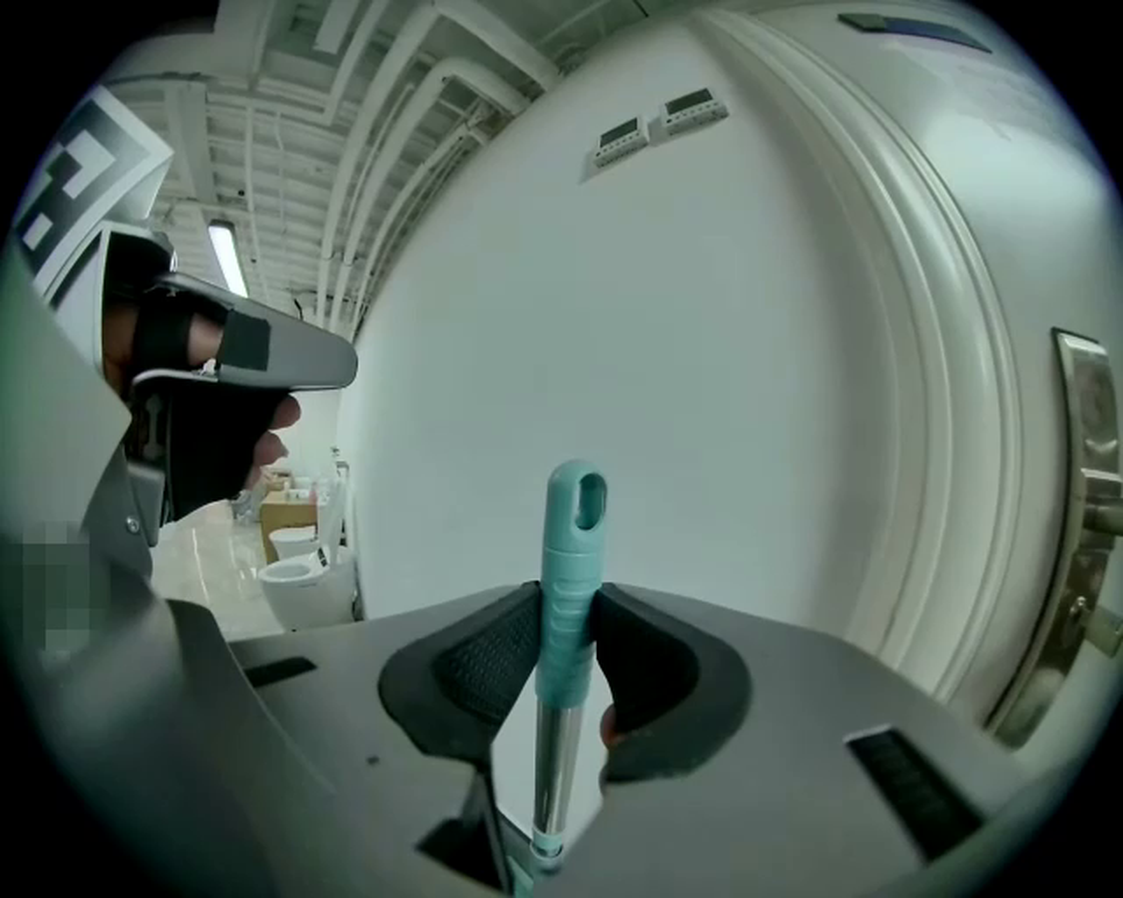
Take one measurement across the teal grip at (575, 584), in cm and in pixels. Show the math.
Physical size ≈ 2.3 cm
Opposite edges: (540, 582), (598, 586)
Size in the image = √((598 − 540)² + (586 − 582)²) = 58 px
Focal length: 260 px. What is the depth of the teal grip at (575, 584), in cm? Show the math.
Depth = focal length × physical size ÷ size in the image = 260 × 2.3 ÷ 58 = 10.3 cm
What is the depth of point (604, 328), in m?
0.255
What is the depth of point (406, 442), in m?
0.688
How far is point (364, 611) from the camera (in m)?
1.453
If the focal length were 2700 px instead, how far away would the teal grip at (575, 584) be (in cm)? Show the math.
Depth = focal length × physical size ÷ size in the image = 2700 × 2.3 ÷ 58 = 107.1 cm
